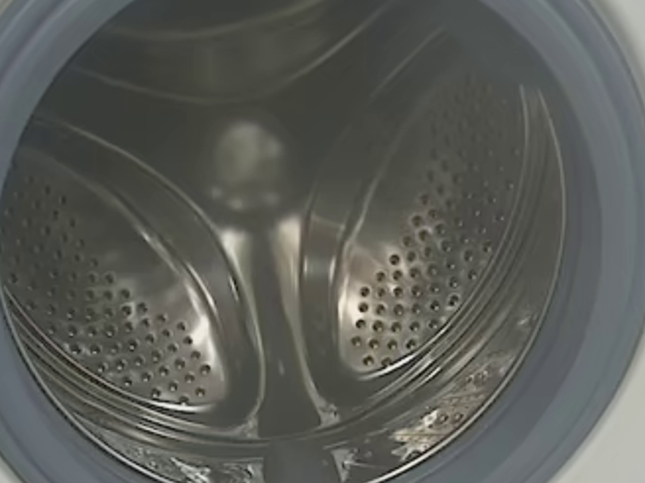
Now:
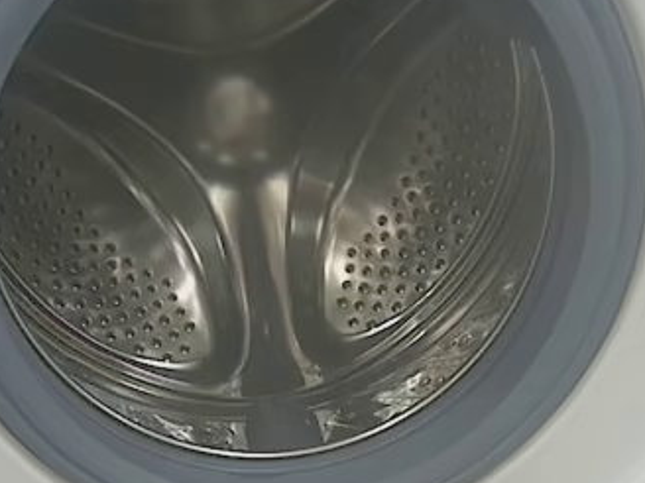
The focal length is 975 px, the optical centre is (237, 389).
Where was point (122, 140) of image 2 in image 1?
[134, 195]
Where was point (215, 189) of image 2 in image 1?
[227, 234]
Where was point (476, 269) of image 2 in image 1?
[491, 305]
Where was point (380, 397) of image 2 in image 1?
[397, 435]
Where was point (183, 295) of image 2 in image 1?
[198, 338]
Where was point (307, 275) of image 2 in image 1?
[321, 316]
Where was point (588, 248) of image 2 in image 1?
[602, 289]
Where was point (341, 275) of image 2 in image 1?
[354, 315]
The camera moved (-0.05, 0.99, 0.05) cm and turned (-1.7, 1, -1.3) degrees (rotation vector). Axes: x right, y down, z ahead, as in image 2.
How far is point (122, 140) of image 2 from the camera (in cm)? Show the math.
Match in image 1: (134, 195)
Lens distortion: small
Without the rotation = (134, 195) rotated by (1.7, -1, 1.3) degrees = (121, 162)
Parallax in y = 162 - 140 = 22 px
Pixels from centre = 162 - 389 = -227 px
Depth = (focal length * move down - pixels from centre * move ahead) / parallax = (975 * 0.99 - (-227) * 0.05) / 22 = (965.25 - (-11.35)) / 22 = 976.6 / 22 = 44.4 cm
